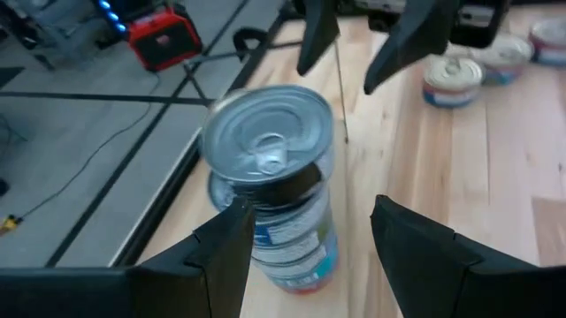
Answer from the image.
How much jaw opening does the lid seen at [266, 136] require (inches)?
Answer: roughly 3.3 inches
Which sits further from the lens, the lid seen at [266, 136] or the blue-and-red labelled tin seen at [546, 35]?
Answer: the blue-and-red labelled tin
